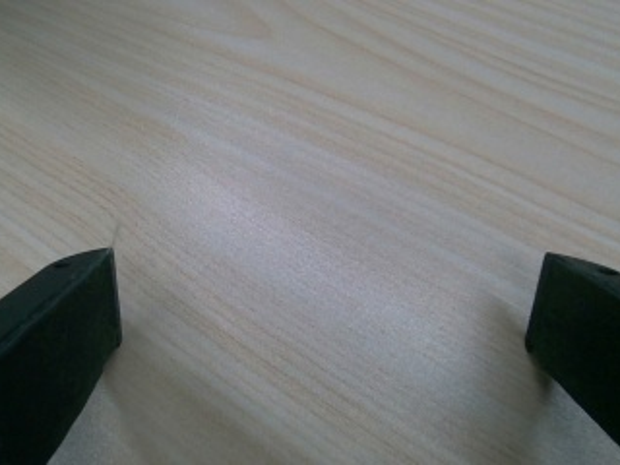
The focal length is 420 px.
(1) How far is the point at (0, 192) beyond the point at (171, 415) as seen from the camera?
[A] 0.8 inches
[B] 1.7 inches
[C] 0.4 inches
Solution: [A]
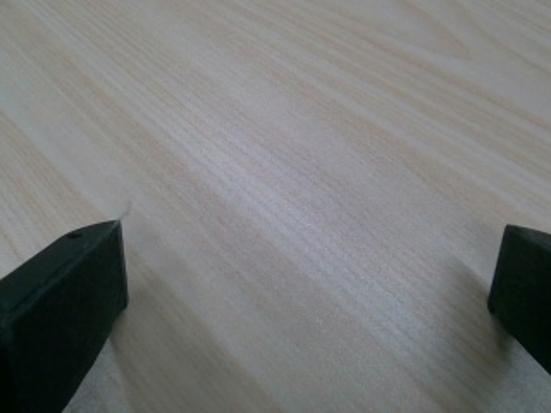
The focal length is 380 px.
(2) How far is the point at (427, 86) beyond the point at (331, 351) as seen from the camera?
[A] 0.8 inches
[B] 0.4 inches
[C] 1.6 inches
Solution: [C]
